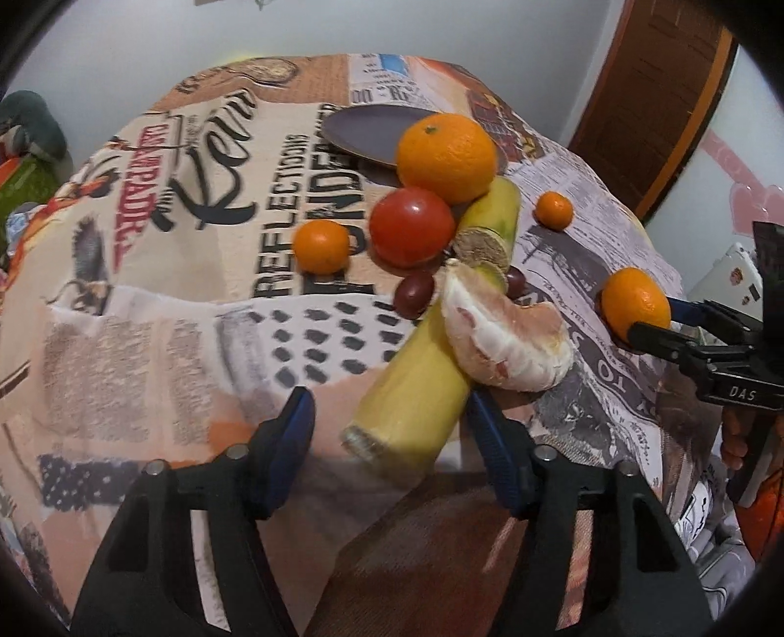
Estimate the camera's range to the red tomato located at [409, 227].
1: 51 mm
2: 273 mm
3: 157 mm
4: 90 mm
3: 157 mm

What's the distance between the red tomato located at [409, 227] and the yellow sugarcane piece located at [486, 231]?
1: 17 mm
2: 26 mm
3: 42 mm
3: 42 mm

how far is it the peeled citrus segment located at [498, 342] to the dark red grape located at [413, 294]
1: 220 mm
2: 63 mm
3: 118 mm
2: 63 mm

